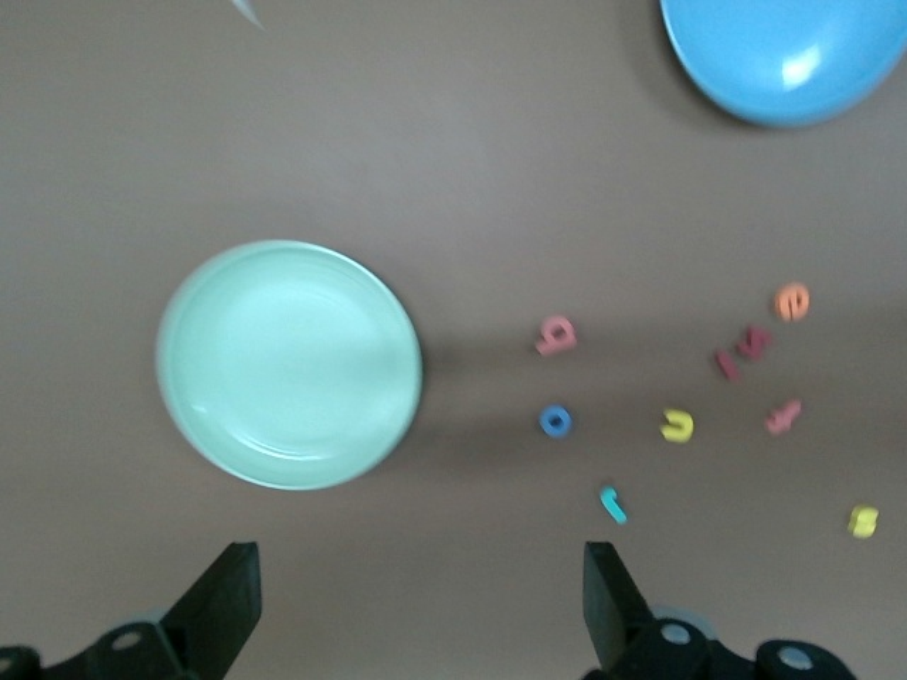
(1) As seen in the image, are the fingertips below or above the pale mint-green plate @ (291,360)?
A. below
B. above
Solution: A
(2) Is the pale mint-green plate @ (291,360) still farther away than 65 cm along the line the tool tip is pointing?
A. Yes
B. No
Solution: B
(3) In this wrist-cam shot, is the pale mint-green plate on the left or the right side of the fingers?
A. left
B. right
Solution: A
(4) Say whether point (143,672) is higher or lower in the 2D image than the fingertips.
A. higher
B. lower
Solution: B
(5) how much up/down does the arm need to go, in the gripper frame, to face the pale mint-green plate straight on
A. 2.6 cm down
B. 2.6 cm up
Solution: B
